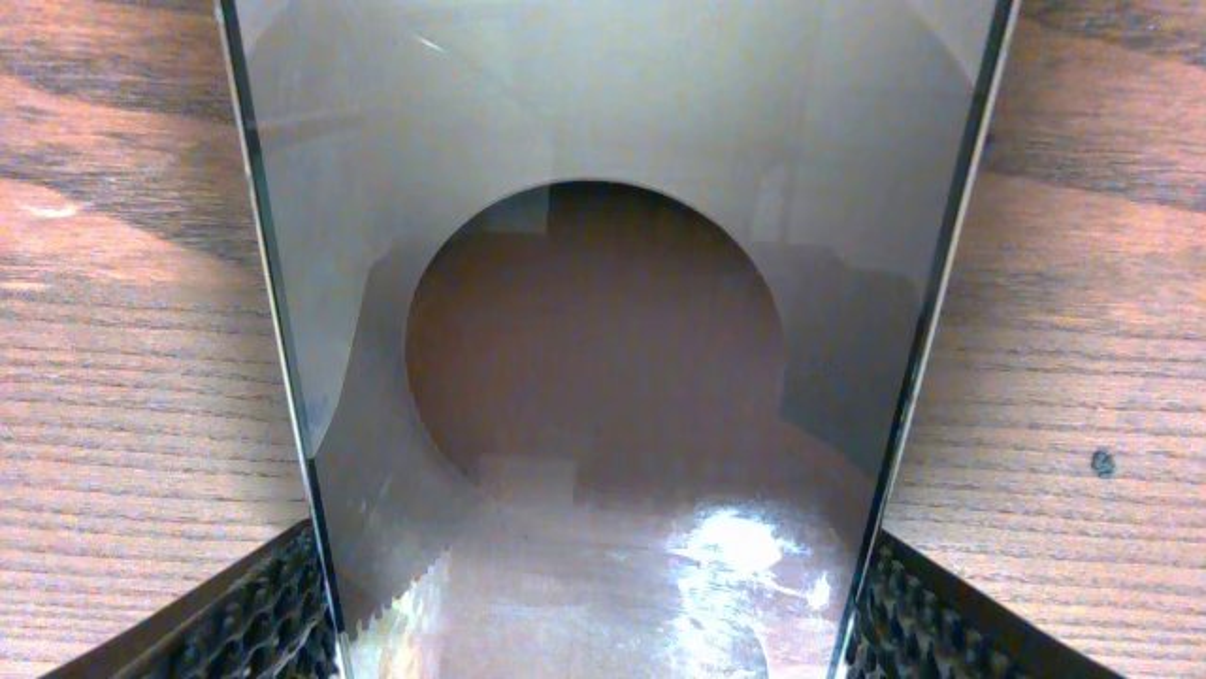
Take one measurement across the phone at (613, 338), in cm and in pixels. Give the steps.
Actual size ≈ 8.7 cm
Edges: (279, 338), (929, 338)
Apparent size = 929 - 279 = 650 px
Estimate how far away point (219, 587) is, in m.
0.071
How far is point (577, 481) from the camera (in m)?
0.087
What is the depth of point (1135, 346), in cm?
8.2
